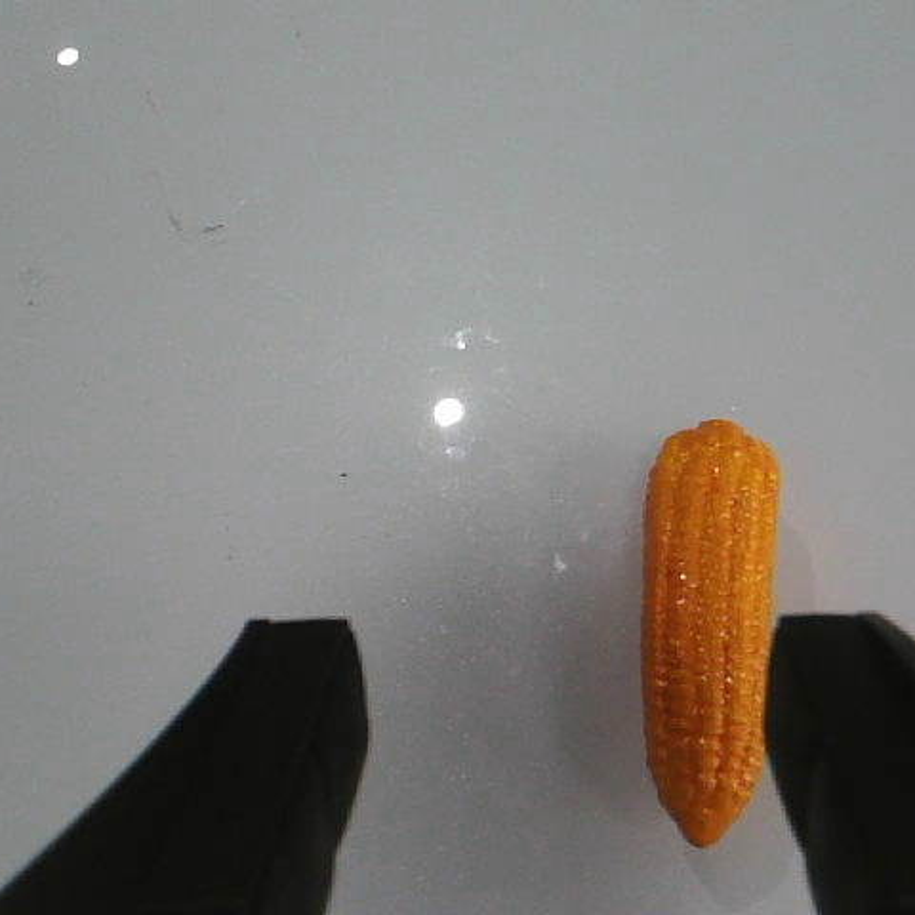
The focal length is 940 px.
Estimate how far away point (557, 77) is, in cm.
48.2
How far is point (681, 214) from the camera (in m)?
0.430
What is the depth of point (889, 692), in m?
0.096
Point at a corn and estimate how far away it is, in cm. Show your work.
Pixel: (715, 477)
Endpoints: (693, 843), (717, 420)
Size in the image = √((717 − 693)² + (843 − 420)²) = 424 px
Actual size ≈ 13.7 cm
Distance = focal length × actual size ÷ size in the image = 940 × 13.7 ÷ 424 = 30.4 cm
